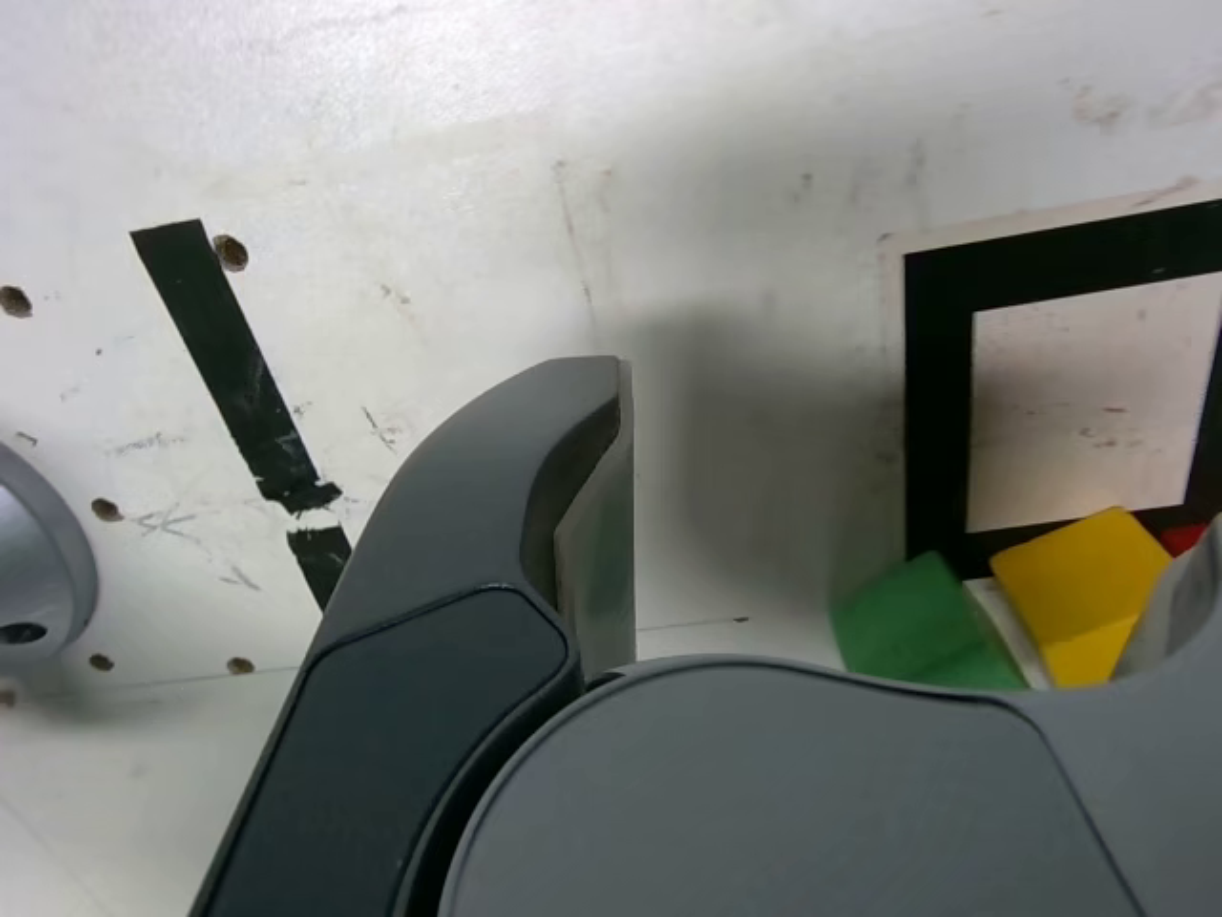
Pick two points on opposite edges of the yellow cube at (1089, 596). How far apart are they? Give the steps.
Physical size ≈ 3.8 cm
Edge pixels: (1029, 630), (1166, 555)
Size in pixels = √((1166 - 1029)² + (630 - 555)²) = 156 px
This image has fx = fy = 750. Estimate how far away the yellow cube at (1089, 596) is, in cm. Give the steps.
Depth = focal length × physical size / size in pixels = 750 × 3.8 / 156 = 18.3 cm
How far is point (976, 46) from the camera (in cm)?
15.7
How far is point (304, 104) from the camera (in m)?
0.168
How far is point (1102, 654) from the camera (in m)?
0.186
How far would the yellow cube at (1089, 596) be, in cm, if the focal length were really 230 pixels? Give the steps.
Depth = focal length × physical size / size in pixels = 230 × 3.8 / 156 = 5.6 cm
